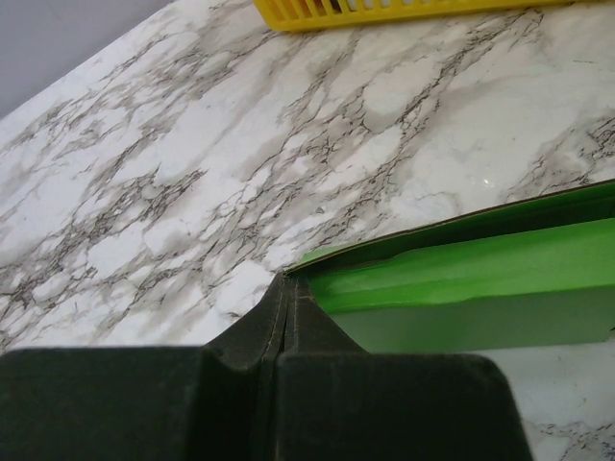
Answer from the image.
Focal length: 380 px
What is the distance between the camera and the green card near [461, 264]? Around 13.4 cm.
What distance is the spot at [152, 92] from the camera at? Around 41.2 cm.
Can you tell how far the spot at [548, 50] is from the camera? Around 26.2 cm.
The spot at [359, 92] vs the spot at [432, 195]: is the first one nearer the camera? No.
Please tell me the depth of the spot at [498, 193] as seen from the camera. Around 22.7 cm.
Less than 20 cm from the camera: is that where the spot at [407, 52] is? No.
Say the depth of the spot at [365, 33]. Around 33.6 cm.
